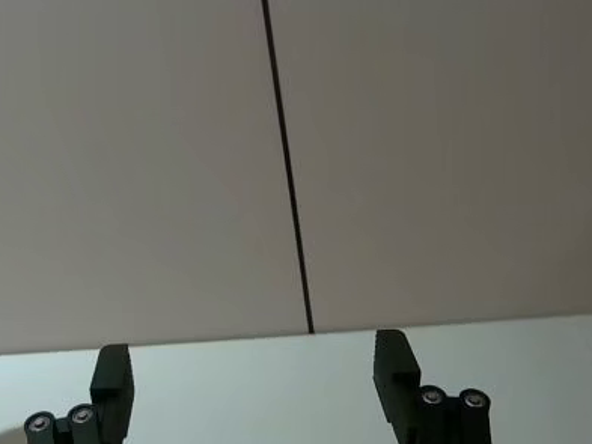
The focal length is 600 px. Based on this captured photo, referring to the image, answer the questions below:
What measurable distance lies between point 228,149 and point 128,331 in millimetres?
190

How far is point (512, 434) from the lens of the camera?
1.278 feet

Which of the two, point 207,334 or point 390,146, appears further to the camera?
point 207,334

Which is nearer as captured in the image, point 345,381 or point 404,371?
point 404,371

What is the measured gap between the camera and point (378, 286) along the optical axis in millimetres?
467

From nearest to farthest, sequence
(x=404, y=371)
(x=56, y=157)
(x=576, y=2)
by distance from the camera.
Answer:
(x=404, y=371)
(x=576, y=2)
(x=56, y=157)

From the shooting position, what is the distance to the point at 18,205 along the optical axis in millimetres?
442

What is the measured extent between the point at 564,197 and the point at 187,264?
0.275 metres

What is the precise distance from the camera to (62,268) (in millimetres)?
469

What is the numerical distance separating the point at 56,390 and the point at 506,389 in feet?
1.098

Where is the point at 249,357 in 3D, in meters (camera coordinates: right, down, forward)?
(-0.038, 0.106, 0.474)

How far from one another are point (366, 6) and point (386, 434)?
0.273 meters

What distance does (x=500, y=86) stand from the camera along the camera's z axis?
0.386 metres

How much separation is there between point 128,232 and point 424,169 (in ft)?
0.734

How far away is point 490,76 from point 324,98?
0.105 m

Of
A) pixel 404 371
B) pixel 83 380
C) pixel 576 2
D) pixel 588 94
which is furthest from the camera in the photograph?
pixel 83 380

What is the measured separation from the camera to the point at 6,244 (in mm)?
460

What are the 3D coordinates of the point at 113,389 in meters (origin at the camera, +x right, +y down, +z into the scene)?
(-0.049, 0.045, 0.159)

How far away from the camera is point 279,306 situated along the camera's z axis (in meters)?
0.478

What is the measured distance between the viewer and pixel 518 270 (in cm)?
45.5

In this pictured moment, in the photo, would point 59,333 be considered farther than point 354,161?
Yes

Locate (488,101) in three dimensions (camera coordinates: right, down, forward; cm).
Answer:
(12.4, -7.8, 39.2)

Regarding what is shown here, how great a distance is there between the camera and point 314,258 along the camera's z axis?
457mm
